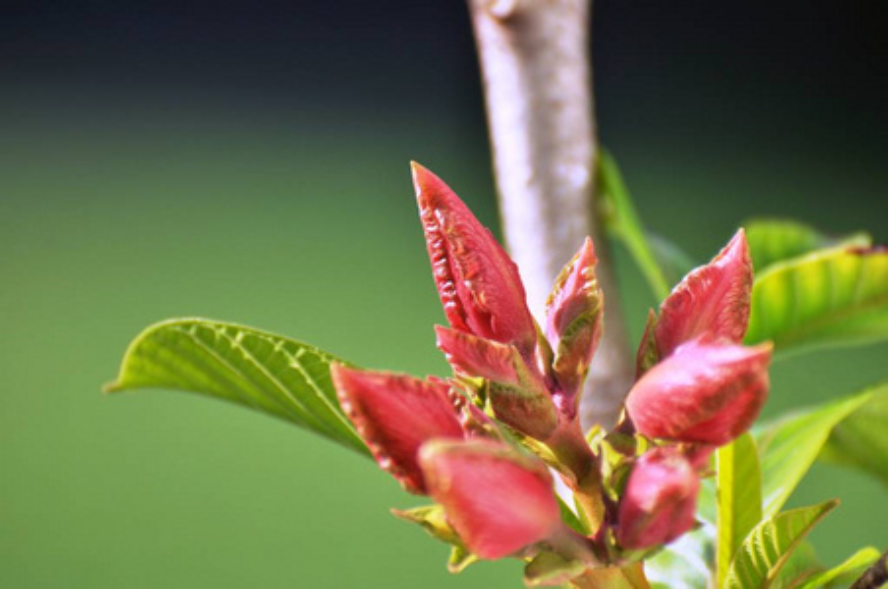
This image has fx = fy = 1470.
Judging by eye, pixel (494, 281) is twenty-one centimetres from the camera.
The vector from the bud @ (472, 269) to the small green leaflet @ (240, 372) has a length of six centimetres.
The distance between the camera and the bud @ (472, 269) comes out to twenty centimetres.
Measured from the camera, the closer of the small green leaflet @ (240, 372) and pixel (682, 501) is pixel (682, 501).
